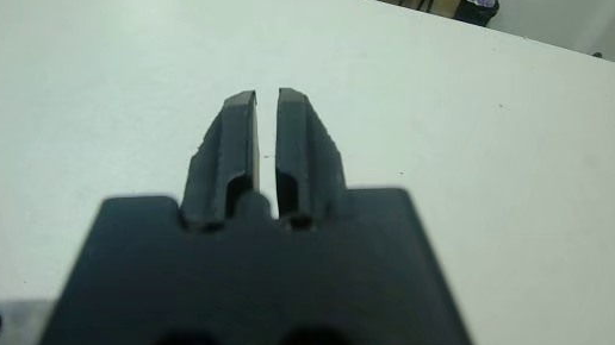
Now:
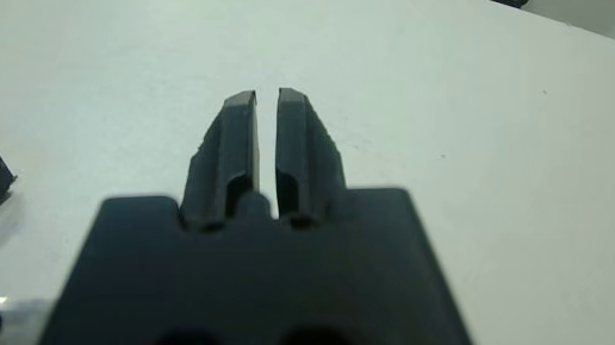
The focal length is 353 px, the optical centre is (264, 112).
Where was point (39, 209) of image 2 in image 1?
out of view
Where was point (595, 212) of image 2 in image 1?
[550, 221]
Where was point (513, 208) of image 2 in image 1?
[469, 222]
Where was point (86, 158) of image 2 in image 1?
[47, 197]
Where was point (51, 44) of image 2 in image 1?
[16, 82]
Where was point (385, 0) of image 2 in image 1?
[350, 23]
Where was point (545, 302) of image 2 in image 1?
[500, 314]
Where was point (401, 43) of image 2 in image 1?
[364, 64]
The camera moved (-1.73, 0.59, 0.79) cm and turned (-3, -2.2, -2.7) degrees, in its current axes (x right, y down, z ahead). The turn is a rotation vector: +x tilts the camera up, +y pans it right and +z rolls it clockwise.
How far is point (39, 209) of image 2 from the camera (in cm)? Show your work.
Same point in image 1: out of view, so can't triangulate
Depth ≈ 17.8 cm
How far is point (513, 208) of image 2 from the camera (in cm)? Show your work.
Same point in image 1: (469, 222)
Lens distortion: small
Corrected for the turn = (469, 222) rotated by (3, 2.2, 2.7) degrees = (479, 214)
Shift in x = 479 − 513 = -34 px
Pixels from centre = 479 − 264 = 215 px
Depth = (focal length × move right − pixels from centre × move ahead) / shift = (353 × (-1.73) − 215 × 0.79) / (-34) = (-610.69 − 169.85) / (-34) = -780.54 / (-34) = 23.0 cm
